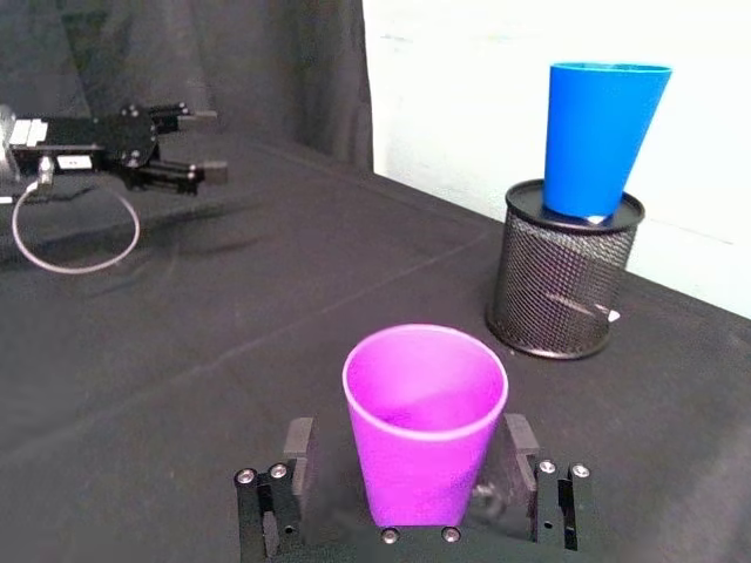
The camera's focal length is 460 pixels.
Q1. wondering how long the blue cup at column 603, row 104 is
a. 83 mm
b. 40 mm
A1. a.

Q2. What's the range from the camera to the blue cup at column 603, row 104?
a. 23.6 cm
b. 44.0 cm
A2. a.

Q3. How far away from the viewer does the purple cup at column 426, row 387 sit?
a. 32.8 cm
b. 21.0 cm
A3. b.

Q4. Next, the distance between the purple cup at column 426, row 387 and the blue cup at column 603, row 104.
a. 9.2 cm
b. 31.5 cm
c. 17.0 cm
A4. c.

